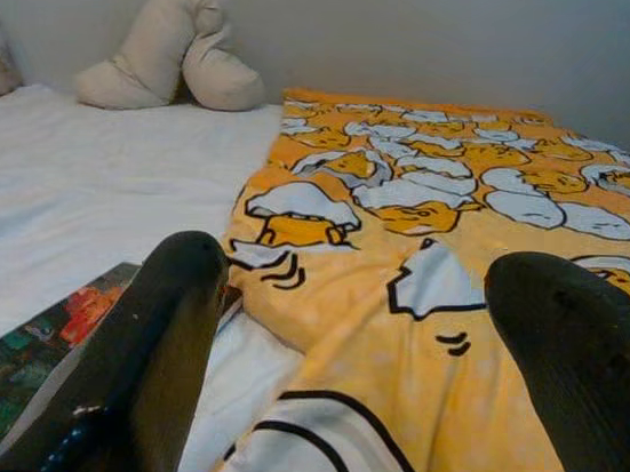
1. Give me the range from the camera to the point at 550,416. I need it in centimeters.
Looks like 8.3 cm.
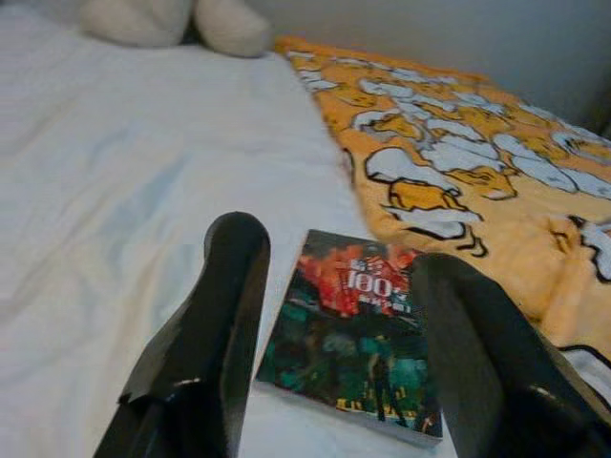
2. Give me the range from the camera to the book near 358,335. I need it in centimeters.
Looks like 33.0 cm.
